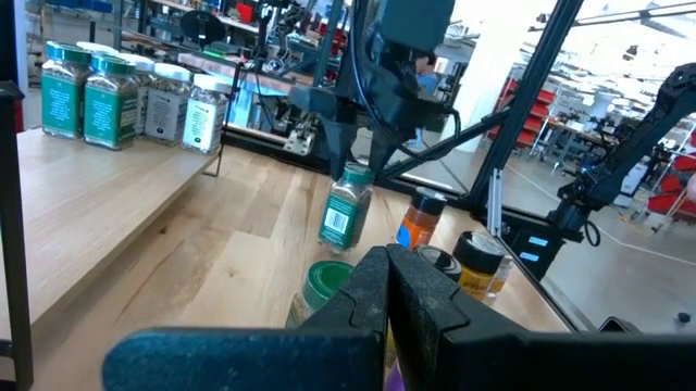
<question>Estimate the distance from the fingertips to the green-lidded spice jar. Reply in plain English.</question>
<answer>Distance from the fingertips to the green-lidded spice jar: 30.8 cm.</answer>
